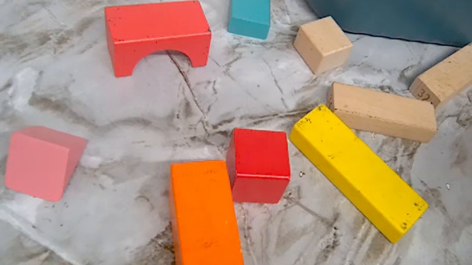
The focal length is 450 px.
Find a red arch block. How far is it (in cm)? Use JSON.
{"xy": [149, 30], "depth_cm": 25.9}
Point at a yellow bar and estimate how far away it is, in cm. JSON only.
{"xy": [356, 170], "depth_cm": 26.3}
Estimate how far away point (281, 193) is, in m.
0.248
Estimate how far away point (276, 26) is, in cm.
32.7
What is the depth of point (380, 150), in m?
0.295
